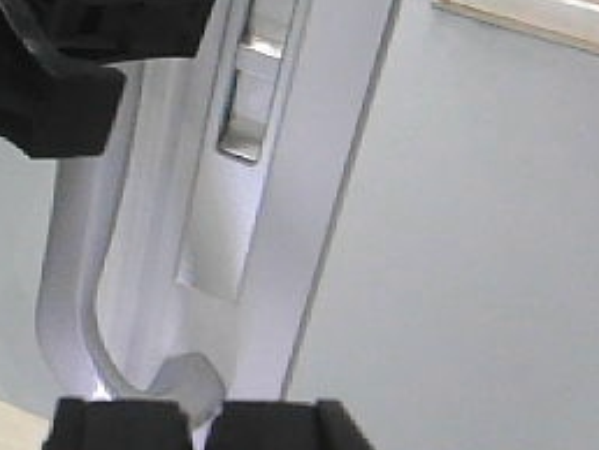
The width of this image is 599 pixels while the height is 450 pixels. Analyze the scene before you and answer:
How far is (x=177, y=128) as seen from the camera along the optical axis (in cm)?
42.1

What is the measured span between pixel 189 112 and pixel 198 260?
0.235 ft

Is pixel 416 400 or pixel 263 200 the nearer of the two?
pixel 263 200

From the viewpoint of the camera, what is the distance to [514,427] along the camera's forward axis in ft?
5.24

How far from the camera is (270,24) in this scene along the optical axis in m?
0.36

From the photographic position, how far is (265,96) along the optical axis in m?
0.38

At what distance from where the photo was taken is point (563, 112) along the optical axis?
227.5cm

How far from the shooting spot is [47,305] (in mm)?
451

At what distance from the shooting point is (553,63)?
2.44 meters

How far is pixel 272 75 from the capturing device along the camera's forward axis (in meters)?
0.38

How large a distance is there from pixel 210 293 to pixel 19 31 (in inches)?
8.19

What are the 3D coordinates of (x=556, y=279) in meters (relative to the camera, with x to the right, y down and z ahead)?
(0.396, 0.083, 1.834)

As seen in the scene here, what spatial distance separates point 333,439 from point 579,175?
2.06 m

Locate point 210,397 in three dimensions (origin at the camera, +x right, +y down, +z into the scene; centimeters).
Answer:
(-4.0, 7.7, 50.9)

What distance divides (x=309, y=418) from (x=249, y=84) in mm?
281

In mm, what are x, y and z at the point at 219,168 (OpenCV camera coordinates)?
(-29, -21, 416)

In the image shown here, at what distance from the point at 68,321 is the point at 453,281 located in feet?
4.44

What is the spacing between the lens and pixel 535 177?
2.06 meters

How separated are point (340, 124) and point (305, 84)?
0.056 feet
